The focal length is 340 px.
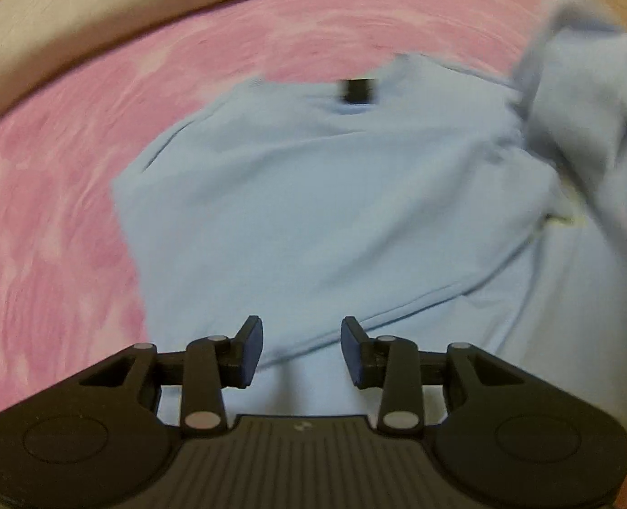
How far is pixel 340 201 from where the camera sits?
261 mm

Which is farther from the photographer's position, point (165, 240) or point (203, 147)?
point (203, 147)

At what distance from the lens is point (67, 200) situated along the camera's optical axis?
10.82 inches

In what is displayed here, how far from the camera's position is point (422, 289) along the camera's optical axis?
0.228 m

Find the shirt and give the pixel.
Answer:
[590,103]

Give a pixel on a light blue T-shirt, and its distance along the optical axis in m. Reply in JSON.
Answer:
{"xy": [332, 207], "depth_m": 0.259}

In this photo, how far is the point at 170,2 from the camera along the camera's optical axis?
0.343 metres

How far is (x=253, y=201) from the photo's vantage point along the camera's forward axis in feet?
0.868

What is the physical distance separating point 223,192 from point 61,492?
253 millimetres

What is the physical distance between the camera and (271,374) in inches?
8.29

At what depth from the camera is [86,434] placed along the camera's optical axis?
0.050m

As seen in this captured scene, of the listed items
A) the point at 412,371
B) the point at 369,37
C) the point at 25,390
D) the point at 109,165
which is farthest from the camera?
the point at 369,37

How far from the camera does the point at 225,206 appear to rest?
264 millimetres

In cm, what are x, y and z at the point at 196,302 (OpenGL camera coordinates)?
(-8.3, -3.4, -23.4)

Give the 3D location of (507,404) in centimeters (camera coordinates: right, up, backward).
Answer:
(4.4, -3.4, -6.3)

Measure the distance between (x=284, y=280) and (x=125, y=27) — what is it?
0.420m

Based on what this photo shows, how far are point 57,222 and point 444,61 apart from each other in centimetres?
45.0

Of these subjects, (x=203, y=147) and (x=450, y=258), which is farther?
(x=203, y=147)

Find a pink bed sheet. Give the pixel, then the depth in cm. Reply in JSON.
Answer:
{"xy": [37, 234], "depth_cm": 26.2}

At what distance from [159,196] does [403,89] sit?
25.5cm
